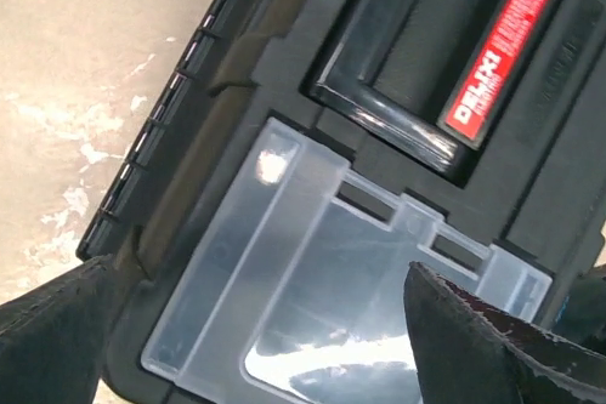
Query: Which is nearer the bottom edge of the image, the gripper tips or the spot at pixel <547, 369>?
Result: the spot at pixel <547, 369>
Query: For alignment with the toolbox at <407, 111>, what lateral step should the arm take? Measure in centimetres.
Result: right 5.5
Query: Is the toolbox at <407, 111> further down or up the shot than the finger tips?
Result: up
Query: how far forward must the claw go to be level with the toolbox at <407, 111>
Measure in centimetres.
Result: 7.7
